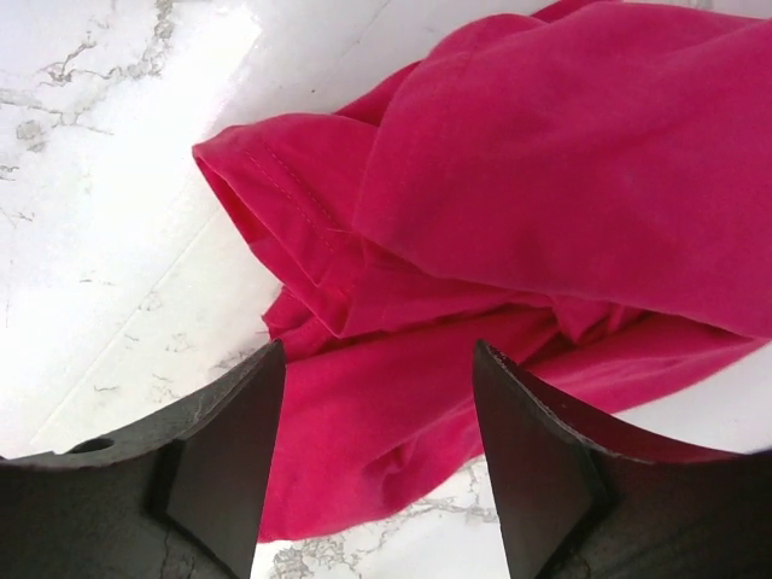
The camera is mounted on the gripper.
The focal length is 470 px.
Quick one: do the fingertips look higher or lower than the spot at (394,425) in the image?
higher
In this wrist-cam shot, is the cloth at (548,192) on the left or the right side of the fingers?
right
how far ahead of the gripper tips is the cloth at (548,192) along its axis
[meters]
0.039 m
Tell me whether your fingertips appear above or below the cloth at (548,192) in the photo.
below
